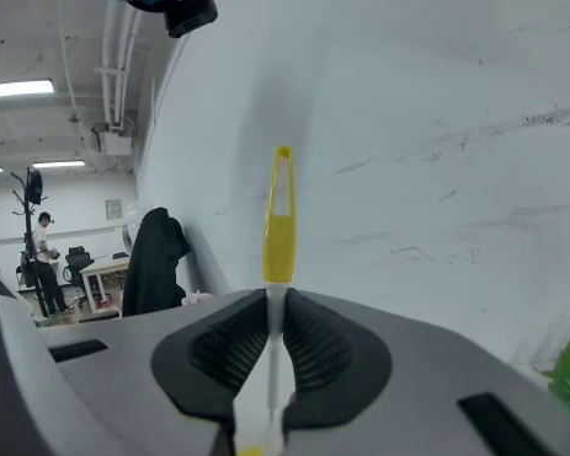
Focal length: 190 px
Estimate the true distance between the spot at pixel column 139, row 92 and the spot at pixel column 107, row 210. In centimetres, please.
Looks like 410 centimetres.
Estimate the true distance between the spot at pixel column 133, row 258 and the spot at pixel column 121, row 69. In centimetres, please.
Looks like 220 centimetres.
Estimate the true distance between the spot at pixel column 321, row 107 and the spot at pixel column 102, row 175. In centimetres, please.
Looks like 685 centimetres.
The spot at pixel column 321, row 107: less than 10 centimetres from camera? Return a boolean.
False
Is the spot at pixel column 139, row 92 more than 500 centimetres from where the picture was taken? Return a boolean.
False
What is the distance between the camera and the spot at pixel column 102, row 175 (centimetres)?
404 centimetres from the camera.
